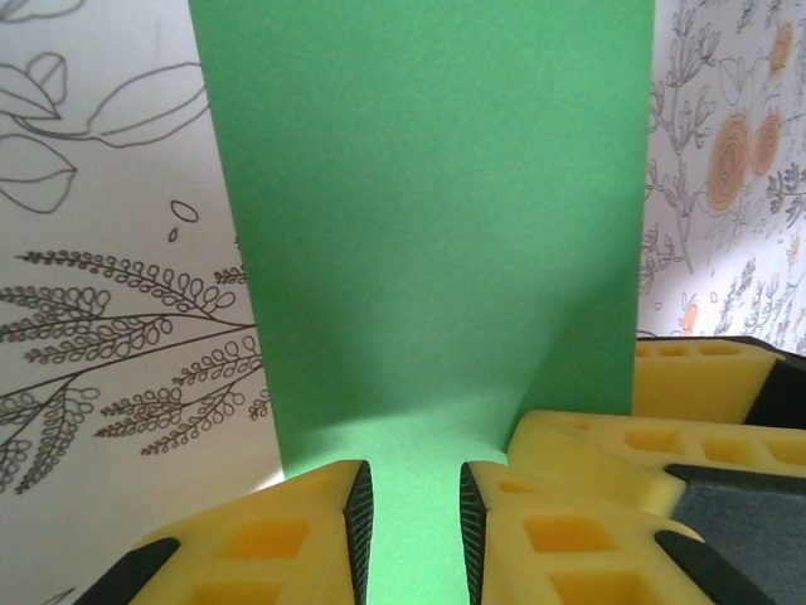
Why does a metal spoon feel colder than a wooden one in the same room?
Metal conducts heat away from your hand faster than wood does.

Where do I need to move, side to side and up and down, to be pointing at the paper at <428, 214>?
0.2cm right, then 4.5cm up

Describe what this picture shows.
Yellow gripper fingers with black ridged tips reach over a flat green sheet lying on a white surface printed with plant drawings.

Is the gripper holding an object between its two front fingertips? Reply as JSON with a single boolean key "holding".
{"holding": false}

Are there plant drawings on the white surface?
Yes, leaves and stems.

